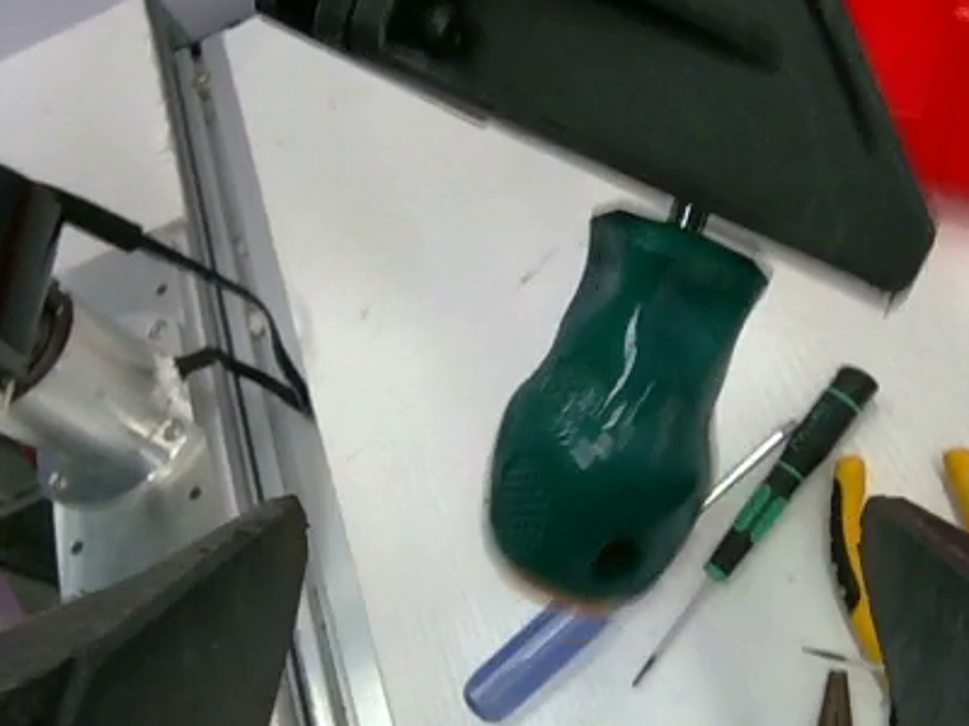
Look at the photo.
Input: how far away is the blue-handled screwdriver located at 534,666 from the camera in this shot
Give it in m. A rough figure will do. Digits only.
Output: 0.35
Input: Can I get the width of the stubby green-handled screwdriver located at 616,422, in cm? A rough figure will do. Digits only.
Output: 3
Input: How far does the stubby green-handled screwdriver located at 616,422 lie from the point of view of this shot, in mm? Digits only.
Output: 134
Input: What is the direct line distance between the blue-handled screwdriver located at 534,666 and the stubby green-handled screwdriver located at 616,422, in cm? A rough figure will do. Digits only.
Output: 24
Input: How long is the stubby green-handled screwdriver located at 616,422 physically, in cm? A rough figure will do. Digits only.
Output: 5
